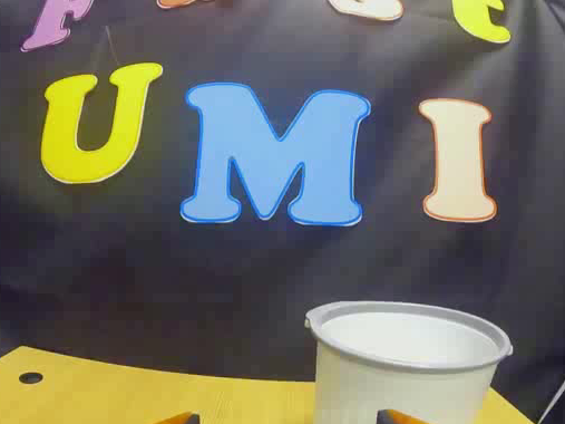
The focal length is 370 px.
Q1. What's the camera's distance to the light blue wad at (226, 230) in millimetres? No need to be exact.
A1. Not in frame

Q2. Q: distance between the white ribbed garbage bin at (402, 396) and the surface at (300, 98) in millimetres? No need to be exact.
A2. 594 mm

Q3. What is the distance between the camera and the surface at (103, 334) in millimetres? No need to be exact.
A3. 628 mm

